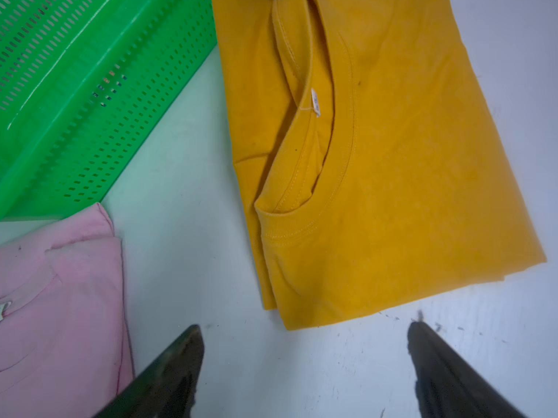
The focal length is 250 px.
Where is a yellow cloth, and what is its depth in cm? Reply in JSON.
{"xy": [387, 215], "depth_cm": 19.8}
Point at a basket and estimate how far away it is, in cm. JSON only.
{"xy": [81, 55], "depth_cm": 19.2}
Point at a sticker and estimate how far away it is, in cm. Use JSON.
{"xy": [316, 107], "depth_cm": 17.0}
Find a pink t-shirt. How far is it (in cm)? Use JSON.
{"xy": [47, 362], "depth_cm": 22.6}
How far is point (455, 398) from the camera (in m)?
0.068
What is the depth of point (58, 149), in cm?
19.5
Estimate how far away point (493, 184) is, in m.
0.198
